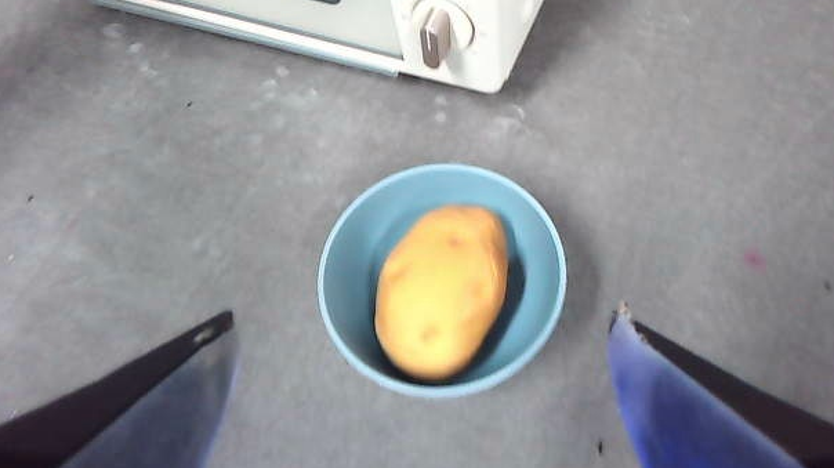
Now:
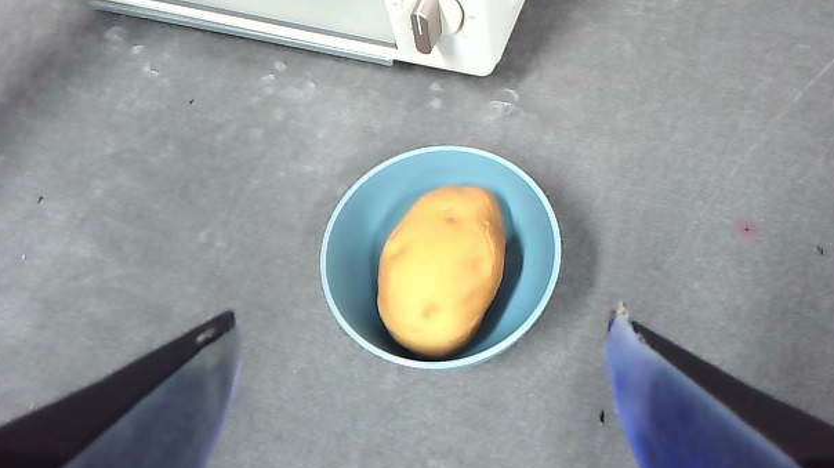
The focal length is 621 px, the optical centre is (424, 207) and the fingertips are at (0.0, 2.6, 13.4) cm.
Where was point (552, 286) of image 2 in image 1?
[554, 313]
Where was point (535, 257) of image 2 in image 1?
[537, 281]
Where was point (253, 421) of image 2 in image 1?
[242, 438]
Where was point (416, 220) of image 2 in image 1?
[417, 240]
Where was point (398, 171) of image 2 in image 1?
[400, 188]
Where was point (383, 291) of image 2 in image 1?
[381, 312]
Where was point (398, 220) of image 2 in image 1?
[399, 238]
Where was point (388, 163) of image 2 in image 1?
[391, 180]
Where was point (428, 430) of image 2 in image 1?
[422, 454]
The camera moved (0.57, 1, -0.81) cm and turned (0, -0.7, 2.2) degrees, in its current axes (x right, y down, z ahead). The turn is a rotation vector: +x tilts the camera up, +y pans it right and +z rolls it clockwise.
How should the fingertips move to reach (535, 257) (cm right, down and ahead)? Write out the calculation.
Same point in image 1: (537, 281)
Lens distortion: small
Without the rotation = (537, 281) rotated by (0, 0.7, -2.2) degrees = (548, 277)
Shift in y = 277 - 257 = 20 px
Pixels from centre = 277 - 207 = 70 px
Depth = (focal length * move down - pixels from centre * move ahead) / shift = (621 * 1 - 70 * (-0.81)) / 20 = (621 - (-56.7)) / 20 = 677.7 / 20 = 33.9 cm
Right of the camera = (x - centre x) * depth / focal length = (535 - 424) * 33.9 / 621 = 6.1 cm
Down from the camera = (y - centre y) * depth / focal length = (257 - 207) * 33.9 / 621 = 2.7 cm
Offset = (right, down, depth) - fingertips = (6.1, 2.7, 33.9) - (0.0, 2.6, 13.4) = (6.1, 0.1, 20.5) cm
Between the fingers? no
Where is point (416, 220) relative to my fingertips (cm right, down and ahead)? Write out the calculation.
Same point in image 1: (417, 240)
Lens distortion: small
Without the rotation = (417, 240) rotated by (0, 0.7, -2.2) degrees = (426, 240)
Shift in y = 240 - 220 = 20 px
Pixels from centre = 240 - 207 = 33 px
Depth = (focal length * move down - pixels from centre * move ahead) / shift = (621 * 1 - 33 * (-0.81)) / 20 = (621 - (-26.73)) / 20 = 647.73 / 20 = 32.4 cm
Right of the camera = (x - centre x) * depth / focal length = (416 - 424) * 32.4 / 621 = -0.4 cm
Down from the camera = (y - centre y) * depth / focal length = (220 - 207) * 32.4 / 621 = 0.7 cm
Offset = (right, down, depth) - fingertips = (-0.4, 0.7, 32.4) - (0.0, 2.6, 13.4) = (-0.4, -1.9, 19.0) cm
Between the fingers? no
